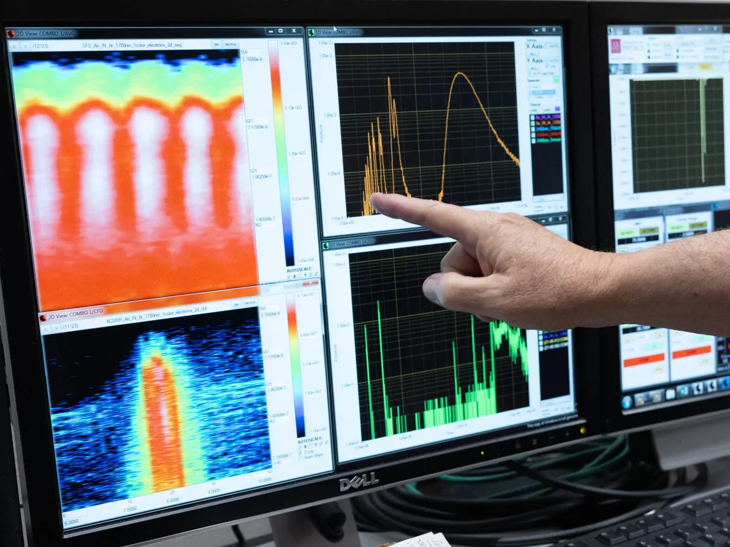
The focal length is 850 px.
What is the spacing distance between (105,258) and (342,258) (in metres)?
0.21

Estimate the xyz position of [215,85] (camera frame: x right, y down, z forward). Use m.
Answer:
(-0.13, -0.17, 0.77)

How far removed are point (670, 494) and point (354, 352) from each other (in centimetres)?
44

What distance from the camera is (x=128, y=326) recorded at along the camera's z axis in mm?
758

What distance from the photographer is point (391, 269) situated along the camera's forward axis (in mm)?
836

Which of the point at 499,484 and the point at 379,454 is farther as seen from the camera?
the point at 499,484

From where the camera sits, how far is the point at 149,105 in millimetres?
751

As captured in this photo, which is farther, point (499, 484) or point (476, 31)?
point (499, 484)

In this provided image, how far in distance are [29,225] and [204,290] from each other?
148mm

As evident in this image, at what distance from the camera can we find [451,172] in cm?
85

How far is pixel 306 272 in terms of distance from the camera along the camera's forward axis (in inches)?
31.8

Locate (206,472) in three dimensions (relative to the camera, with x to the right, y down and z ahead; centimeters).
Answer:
(-14, 18, 79)

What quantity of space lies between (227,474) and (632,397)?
17.9 inches

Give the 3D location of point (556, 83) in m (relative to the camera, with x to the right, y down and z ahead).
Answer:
(0.20, -0.20, 0.88)

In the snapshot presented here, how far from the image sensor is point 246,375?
0.80 metres

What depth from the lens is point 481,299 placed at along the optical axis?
0.70 meters

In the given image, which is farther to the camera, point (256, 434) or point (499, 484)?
point (499, 484)

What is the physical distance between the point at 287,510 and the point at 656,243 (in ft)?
1.64

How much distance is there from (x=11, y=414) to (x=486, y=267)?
40cm

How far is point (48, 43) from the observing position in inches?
28.6

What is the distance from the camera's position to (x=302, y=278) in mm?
807
